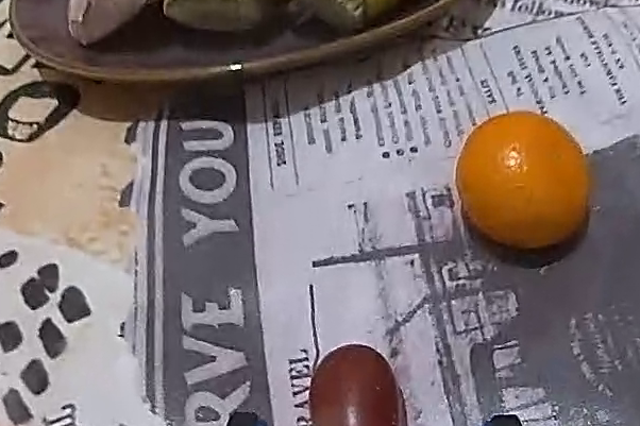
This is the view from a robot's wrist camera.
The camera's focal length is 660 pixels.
Can I get the width of the small orange near (521, 179)?
Answer: 32 mm.
Please report the distance between the lens and the small orange near (521, 179).
Answer: 148 mm.
which one closer to camera, the dark red fruit near (355, 394) or the dark round plate near (149, 49)?
Answer: The dark red fruit.
